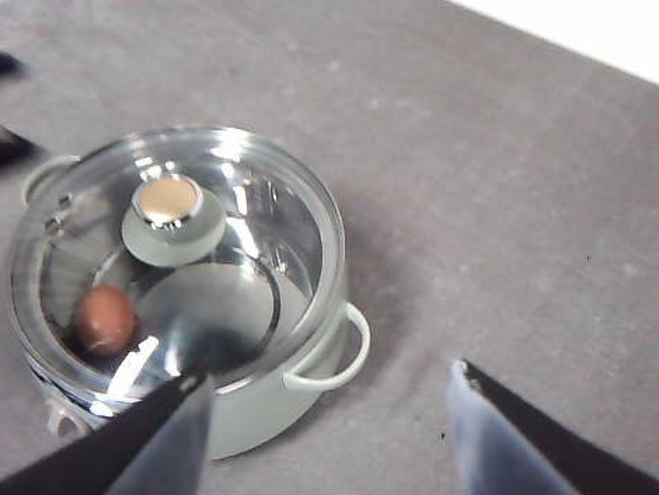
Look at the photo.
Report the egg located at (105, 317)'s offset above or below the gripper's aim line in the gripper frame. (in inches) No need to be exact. down: 6
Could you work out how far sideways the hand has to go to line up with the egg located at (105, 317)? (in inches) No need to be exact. left: 7
